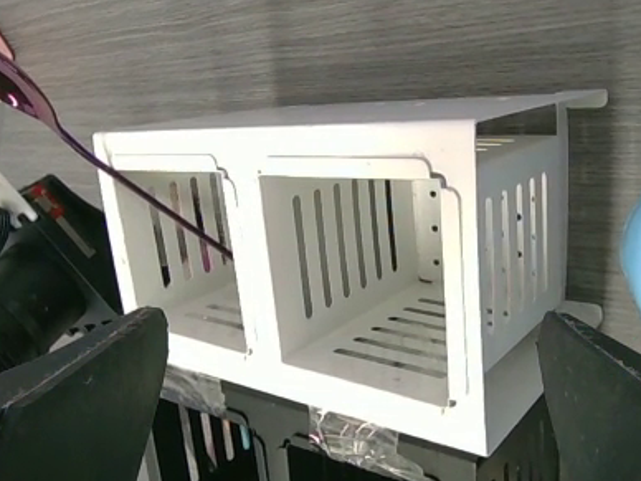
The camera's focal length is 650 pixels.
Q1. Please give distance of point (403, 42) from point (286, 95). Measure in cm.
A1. 9

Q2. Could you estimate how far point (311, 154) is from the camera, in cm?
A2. 22

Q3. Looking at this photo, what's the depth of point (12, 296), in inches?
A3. 14

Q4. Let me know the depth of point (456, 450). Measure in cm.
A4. 22

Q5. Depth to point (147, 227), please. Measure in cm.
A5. 31

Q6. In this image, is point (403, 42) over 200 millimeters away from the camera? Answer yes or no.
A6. Yes.

